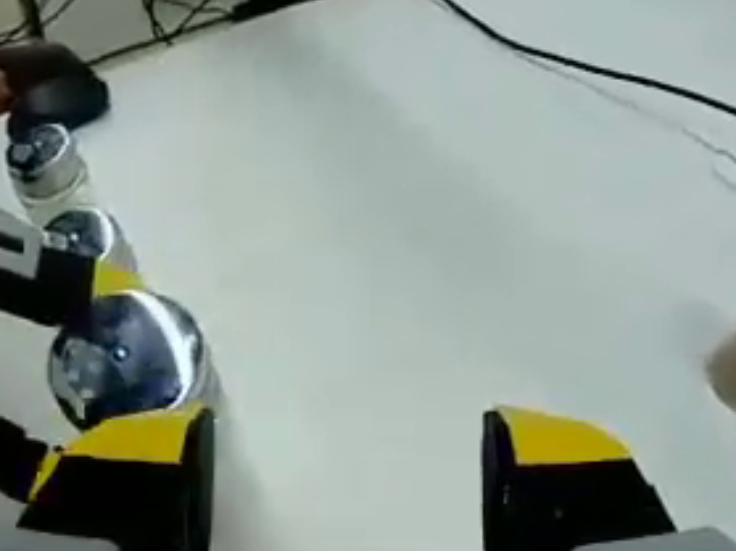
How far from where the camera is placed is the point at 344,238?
0.360 m

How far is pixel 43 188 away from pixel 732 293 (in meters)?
0.450

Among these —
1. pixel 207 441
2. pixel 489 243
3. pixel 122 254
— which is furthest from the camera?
pixel 489 243

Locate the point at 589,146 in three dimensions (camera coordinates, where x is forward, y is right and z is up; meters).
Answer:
(0.428, 0.186, 0.102)

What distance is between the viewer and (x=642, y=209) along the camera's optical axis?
15.07 inches

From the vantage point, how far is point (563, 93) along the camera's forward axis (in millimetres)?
476

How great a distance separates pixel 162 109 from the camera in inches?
17.33

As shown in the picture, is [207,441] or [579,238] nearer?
[207,441]

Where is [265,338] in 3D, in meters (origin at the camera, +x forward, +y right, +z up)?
(0.312, -0.058, -0.037)

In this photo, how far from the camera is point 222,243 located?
35.2cm

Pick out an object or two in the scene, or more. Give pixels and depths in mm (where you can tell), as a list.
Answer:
- black mouse (67, 98): 416 mm
- black cable (623, 77)

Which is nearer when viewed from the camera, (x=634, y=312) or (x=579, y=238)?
(x=634, y=312)

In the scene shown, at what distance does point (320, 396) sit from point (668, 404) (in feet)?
0.655

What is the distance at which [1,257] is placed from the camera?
168 millimetres

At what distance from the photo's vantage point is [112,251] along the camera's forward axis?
23.4 centimetres

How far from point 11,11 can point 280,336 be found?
9.247ft

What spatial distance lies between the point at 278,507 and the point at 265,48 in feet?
1.399

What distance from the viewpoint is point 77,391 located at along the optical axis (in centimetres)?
15.5
